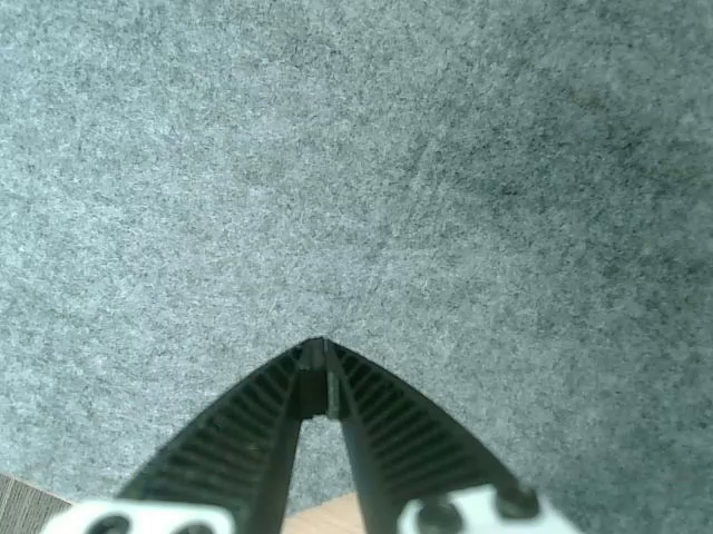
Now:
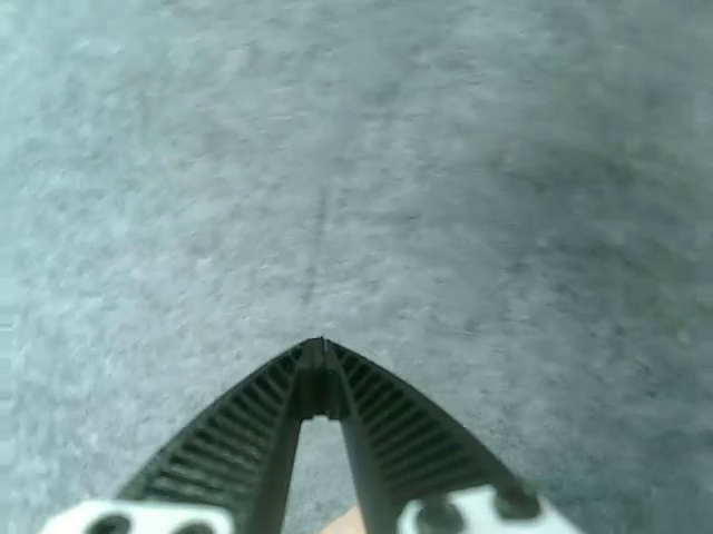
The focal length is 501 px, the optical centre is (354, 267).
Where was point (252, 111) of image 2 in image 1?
[356, 17]
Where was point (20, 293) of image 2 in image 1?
[23, 182]
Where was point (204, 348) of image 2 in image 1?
[243, 291]
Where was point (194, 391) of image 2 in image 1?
[223, 334]
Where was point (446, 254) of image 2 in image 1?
[542, 243]
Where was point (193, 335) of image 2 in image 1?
[232, 274]
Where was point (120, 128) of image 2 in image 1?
out of view
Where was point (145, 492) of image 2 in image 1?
on the gripper
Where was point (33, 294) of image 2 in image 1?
[40, 186]
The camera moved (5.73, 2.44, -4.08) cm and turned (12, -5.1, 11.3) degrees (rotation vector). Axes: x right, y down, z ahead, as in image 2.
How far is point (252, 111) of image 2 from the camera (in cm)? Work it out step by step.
Same point in image 1: (356, 17)
Lens distortion: small
With the camera's turn undone = (356, 17) rotated by (-12, 5.1, -11.3) degrees = (363, 136)
Disparity in x = 363 - 252 = 111 px
Pixels from centre = 363 - 354 = 9 px
Depth = (focal length * move right - pixels from centre * move ahead) / disparity = (501 * 5.73 - 9 * (-4.08)) / 111 = (2870.73 - (-36.72)) / 111 = 2907.45 / 111 = 26.2 cm
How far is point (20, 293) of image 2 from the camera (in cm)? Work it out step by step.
Same point in image 1: (23, 182)
Lens distortion: small
With the camera's turn undone = (23, 182) rotated by (-12, 5.1, -11.3) degrees = (84, 347)
Disparity in x = 84 - 20 = 64 px
Pixels from centre = 84 - 354 = -270 px
Depth = (focal length * move right - pixels from centre * move ahead) / disparity = (501 * 5.73 - (-270) * (-4.08)) / 64 = (2870.73 - 1101.6) / 64 = 1769.13 / 64 = 27.6 cm
